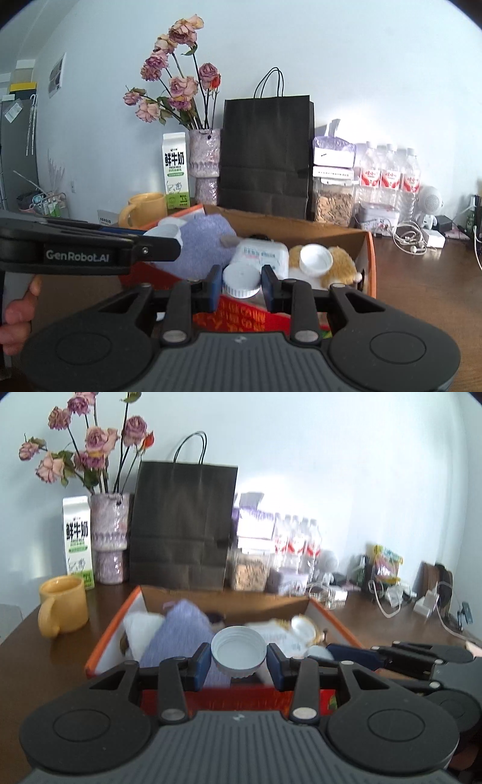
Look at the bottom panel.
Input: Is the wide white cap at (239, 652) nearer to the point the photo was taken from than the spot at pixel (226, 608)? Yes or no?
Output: yes
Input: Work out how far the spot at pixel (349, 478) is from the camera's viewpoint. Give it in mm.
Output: 673
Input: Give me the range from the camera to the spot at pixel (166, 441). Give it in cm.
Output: 52
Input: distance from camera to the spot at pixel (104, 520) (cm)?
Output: 46
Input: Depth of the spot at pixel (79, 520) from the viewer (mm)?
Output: 412
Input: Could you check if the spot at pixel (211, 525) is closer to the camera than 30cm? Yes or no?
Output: no
